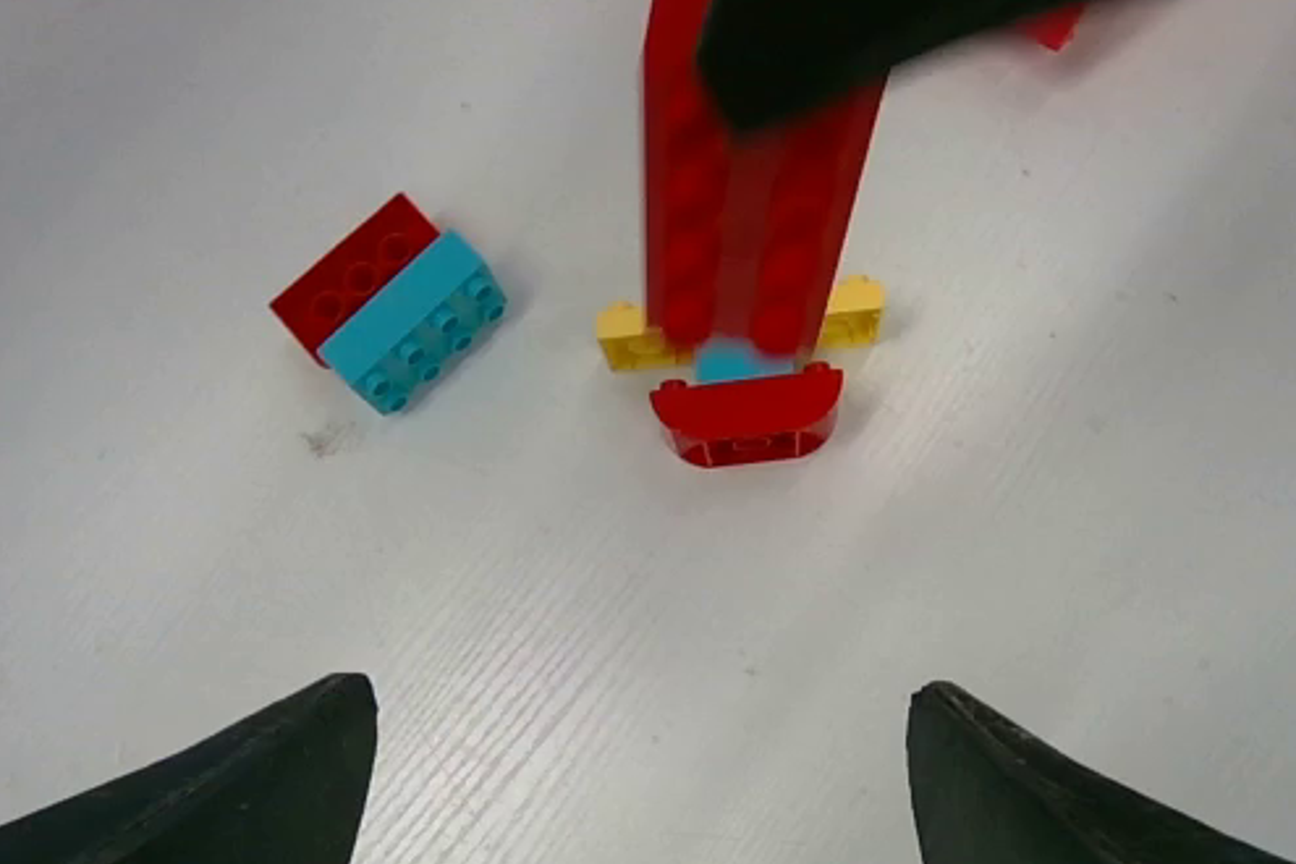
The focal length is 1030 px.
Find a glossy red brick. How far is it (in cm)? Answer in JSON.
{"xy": [394, 239], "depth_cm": 36.3}
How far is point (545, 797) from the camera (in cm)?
34.5
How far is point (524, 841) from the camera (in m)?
0.34
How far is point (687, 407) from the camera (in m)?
0.33
